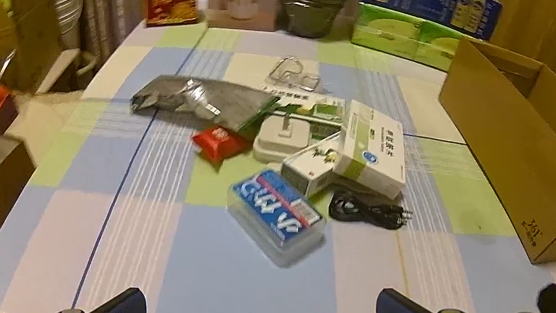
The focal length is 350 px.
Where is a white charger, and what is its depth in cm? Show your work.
Position in the image: (282, 138)
Endpoints: (256, 136), (306, 146)
Size in pixels = sqrt((306 - 256)^2 + (146 - 136)^2) = 51 px
Physical size: about 5.6 cm
Distance = focal length * physical size / size in pixels = 350 * 5.6 / 51 = 38.4 cm
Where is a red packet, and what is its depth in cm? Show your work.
Position in the image: (218, 142)
Endpoints: (200, 154), (236, 133)
Size in pixels = sqrt((236 - 200)^2 + (154 - 133)^2) = 42 px
Physical size: about 4.7 cm
Distance = focal length * physical size / size in pixels = 350 * 4.7 / 42 = 39.2 cm
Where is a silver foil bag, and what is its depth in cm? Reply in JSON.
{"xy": [194, 101], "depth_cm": 38.9}
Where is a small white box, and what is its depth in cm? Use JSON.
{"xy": [307, 173], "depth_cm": 33.8}
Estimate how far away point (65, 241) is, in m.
0.302
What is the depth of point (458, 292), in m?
0.304
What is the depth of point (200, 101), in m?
0.385
